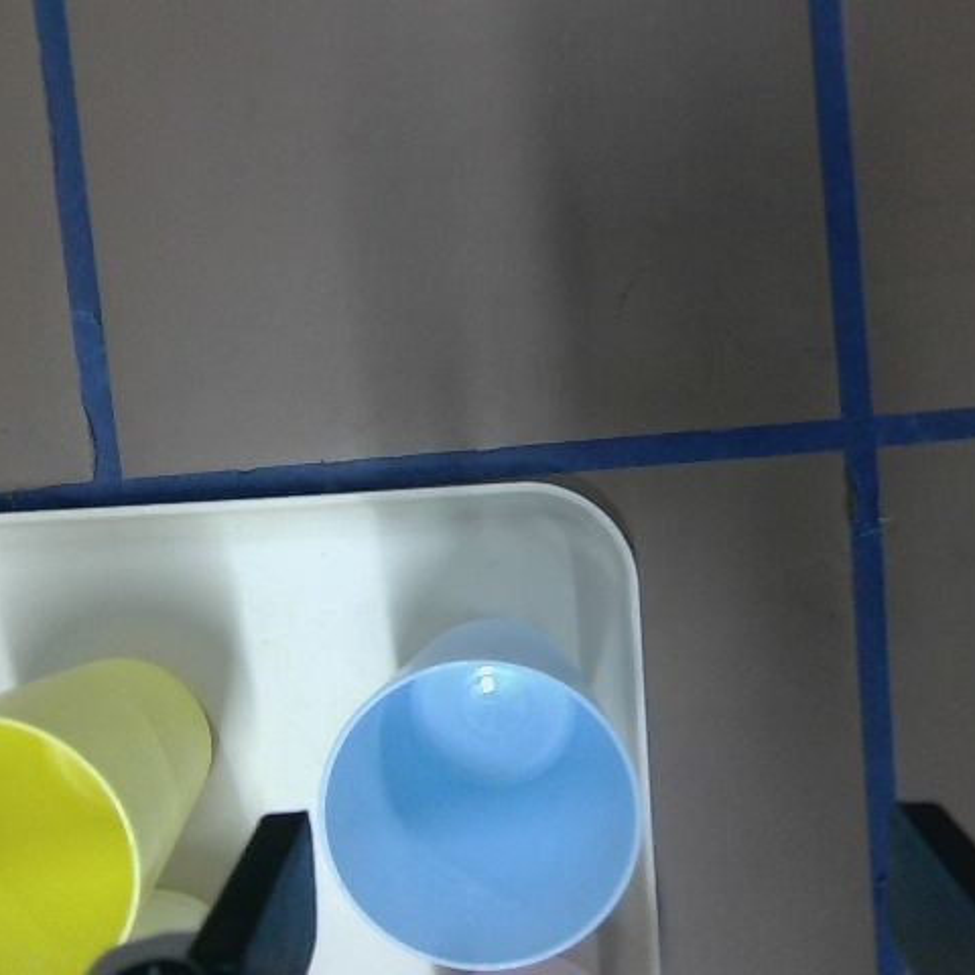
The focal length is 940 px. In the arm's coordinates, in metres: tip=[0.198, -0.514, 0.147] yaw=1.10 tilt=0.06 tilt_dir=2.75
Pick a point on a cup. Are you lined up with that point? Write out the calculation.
Cup: at (482, 807)
Spot straight below the gripper: (567, 648)
Offset right in the picture ≈ -0.027 m
Offset up in the picture ≈ -0.045 m
Picture right, in the arm's axes = (cos(yaw), sin(yaw)) = (cos(1.10), sin(1.10)) = (0.454, 0.891)
Picture up, in the arm's axes = (-sin(yaw), cos(yaw)) = (-0.891, 0.454)
Move = offset right · picture right + offset up · picture up = -0.027 · (0.454, 0.891) + (-0.045) · (-0.891, 0.454) = (0.028, -0.044) m
New position = tip + move = (0.198, -0.514) + (0.028, -0.044) = (0.226, -0.558) m
Distance to move = √(0.028² + (-0.044)²) = 0.052 m
Lined up (within 0.02 m)? 0.052 ≥ 0.02, so no
